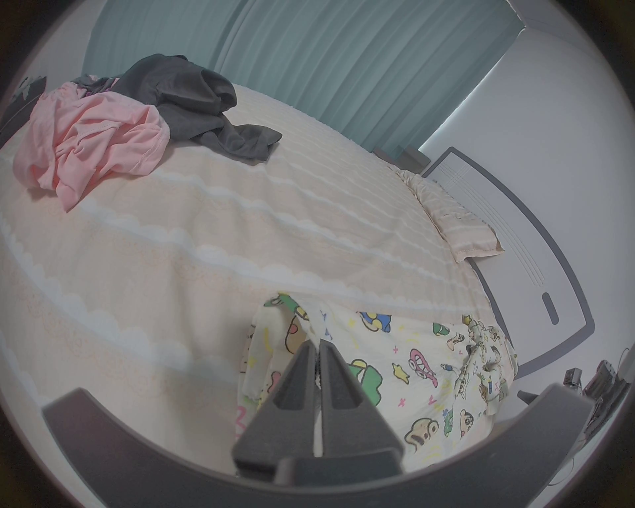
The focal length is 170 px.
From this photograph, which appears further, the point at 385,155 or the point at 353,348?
the point at 385,155

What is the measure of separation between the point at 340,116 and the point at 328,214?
1318 millimetres

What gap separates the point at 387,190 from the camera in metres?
0.558

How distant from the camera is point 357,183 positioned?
40.8 cm

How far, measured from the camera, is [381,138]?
128.8 centimetres

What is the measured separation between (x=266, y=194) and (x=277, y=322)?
153 millimetres

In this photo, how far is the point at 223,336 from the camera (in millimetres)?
95

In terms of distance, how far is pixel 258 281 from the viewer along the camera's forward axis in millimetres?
128

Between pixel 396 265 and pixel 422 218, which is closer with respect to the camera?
pixel 396 265

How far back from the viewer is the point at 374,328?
0.150m

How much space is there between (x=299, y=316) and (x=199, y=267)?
81 mm

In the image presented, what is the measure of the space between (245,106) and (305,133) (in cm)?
21.7

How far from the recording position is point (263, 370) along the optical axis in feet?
0.303

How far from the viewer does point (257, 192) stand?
0.625ft

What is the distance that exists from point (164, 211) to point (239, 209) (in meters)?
0.071

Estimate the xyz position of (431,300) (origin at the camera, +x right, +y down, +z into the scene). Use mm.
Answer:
(198, 81, 258)

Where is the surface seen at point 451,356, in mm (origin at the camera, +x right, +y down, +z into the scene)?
(194, 148, 184)

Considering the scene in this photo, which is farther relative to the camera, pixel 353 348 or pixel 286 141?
pixel 286 141

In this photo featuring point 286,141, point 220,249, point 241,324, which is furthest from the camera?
point 286,141

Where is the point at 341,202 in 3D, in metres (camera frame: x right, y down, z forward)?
(0.042, -0.090, 0.289)

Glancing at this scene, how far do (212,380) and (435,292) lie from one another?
14.06 inches

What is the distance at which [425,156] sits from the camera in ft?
3.931

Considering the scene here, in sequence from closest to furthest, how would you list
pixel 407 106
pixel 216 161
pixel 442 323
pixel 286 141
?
pixel 216 161
pixel 442 323
pixel 286 141
pixel 407 106
